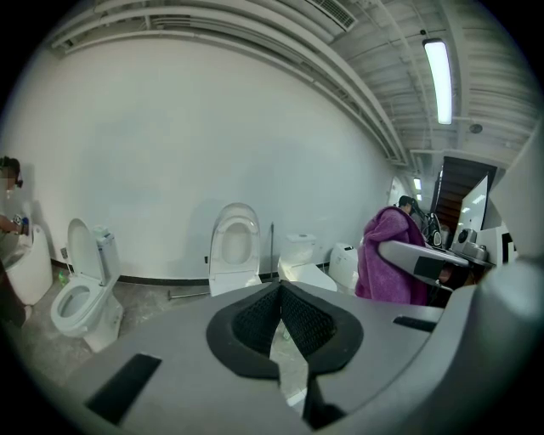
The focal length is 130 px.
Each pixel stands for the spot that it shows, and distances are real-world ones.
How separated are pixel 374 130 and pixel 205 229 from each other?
10.091ft

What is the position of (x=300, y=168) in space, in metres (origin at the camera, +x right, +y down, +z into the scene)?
(0.268, -0.582, 1.471)

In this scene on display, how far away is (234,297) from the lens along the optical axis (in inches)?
3.21

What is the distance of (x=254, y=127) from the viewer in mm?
1113

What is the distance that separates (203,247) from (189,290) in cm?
51.9

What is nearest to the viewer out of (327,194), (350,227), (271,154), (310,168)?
(271,154)

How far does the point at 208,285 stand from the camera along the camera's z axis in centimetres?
127.8

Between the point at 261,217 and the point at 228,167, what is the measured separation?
615mm

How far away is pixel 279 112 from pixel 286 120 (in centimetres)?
11.9

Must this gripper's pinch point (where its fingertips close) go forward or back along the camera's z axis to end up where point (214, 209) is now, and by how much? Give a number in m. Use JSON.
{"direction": "forward", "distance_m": 1.040}

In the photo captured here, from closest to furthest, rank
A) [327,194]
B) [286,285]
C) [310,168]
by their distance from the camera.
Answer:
[286,285]
[310,168]
[327,194]

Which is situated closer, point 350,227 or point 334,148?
point 334,148

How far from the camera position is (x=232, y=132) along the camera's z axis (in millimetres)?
1038

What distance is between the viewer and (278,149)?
1.286m

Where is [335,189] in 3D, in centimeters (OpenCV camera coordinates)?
(86.6, -41.7, 183.7)

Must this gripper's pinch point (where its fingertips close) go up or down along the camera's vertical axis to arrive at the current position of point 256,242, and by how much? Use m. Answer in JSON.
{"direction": "down", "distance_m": 0.152}

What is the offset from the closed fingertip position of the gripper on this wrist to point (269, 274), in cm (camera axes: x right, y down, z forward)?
(-11.8, 73.5, 156.9)

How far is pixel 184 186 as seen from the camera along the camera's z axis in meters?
0.974

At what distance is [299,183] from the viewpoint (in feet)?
4.968

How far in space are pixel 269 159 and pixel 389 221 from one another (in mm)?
1330

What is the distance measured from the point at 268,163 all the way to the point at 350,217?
1797mm

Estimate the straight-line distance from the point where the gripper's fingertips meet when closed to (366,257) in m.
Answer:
0.092

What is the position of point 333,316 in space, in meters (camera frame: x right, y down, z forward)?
(0.030, 0.053, 0.056)

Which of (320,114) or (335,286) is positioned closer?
(335,286)

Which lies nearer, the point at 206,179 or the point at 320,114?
the point at 206,179

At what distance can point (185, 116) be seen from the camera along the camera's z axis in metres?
0.805

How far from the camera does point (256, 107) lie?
3.463ft
